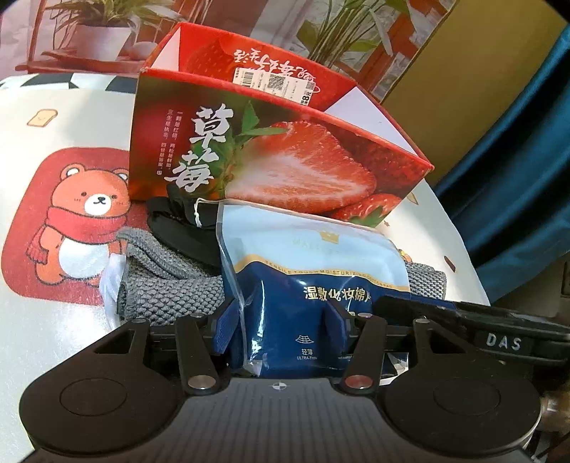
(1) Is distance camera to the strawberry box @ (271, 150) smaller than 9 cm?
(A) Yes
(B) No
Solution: B
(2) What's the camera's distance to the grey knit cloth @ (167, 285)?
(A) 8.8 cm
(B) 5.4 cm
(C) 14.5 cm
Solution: C
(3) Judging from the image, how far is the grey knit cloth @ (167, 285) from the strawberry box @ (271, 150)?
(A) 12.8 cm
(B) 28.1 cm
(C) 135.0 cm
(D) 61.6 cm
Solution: A
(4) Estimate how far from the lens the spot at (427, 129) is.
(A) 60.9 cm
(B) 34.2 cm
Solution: A
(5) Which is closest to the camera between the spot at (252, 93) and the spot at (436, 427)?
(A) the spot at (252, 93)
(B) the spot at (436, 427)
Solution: B
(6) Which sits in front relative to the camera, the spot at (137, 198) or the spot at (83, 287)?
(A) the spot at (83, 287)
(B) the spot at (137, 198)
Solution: A
